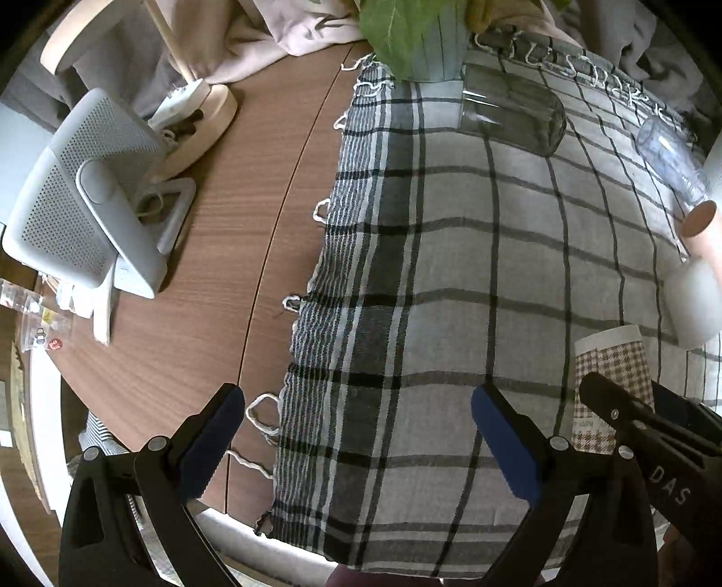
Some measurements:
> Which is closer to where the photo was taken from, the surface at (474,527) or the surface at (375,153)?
The surface at (474,527), by the look of it.
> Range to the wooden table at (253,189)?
Roughly 0.233 m.
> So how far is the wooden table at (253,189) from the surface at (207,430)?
Looks like 0.224 m.
